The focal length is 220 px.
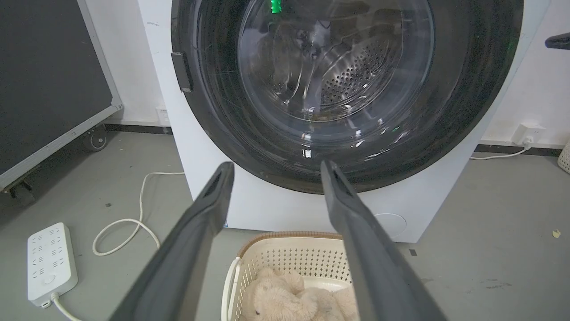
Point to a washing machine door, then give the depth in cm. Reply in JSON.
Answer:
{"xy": [467, 111], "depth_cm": 31.6}

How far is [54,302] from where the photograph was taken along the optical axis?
460mm

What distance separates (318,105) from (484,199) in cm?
76.6

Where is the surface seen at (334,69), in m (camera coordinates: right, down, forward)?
(0.092, -0.155, 0.389)

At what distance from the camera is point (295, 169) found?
418 mm

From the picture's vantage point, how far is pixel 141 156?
0.95m

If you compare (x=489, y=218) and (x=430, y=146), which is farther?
(x=489, y=218)

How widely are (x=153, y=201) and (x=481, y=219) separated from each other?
1089 mm

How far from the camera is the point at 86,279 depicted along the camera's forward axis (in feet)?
1.70

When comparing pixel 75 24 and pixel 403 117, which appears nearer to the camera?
pixel 403 117

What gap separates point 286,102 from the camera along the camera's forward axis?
0.42m

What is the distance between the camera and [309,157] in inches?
16.40

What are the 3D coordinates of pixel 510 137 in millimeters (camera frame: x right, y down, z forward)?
(1031, -80, 932)

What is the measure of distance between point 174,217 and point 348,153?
0.57 metres

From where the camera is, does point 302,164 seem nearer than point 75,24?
Yes

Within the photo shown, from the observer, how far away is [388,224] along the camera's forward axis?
1.768 feet

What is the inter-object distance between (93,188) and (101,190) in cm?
4.1

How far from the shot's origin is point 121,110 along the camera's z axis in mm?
1059
